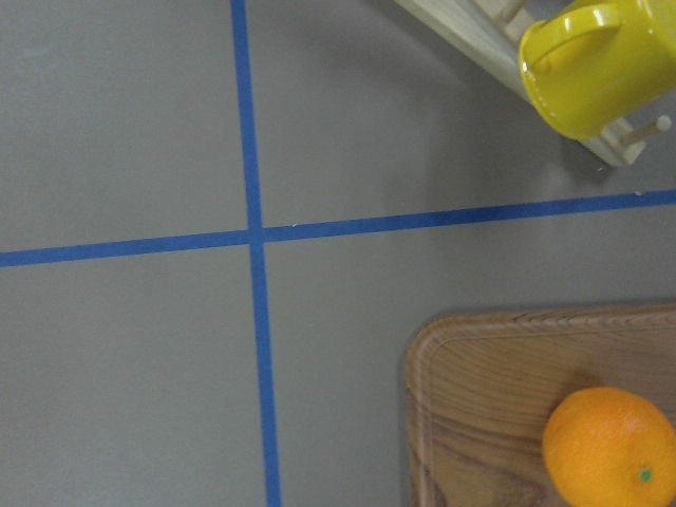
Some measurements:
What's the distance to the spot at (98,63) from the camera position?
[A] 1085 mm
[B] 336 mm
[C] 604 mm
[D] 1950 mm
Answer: [B]
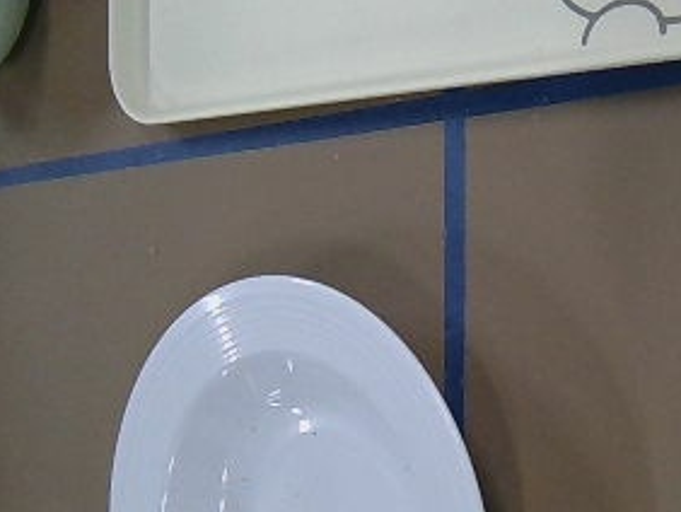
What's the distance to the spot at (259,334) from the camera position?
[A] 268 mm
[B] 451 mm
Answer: [B]
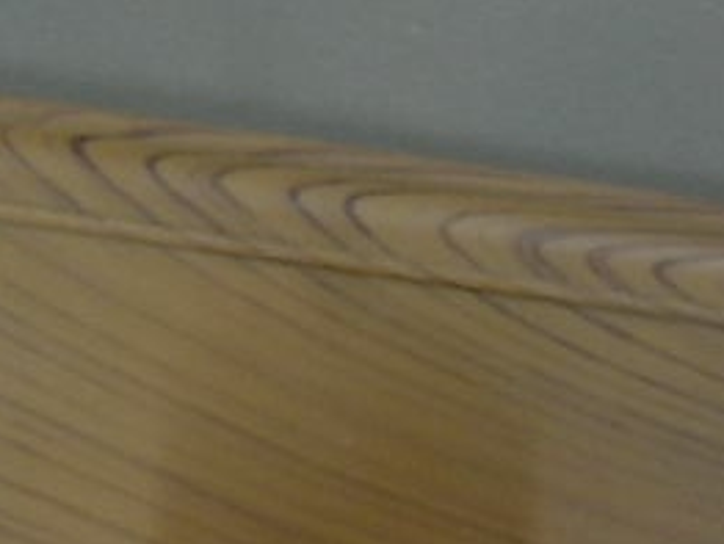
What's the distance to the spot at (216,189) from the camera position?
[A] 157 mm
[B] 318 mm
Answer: [A]
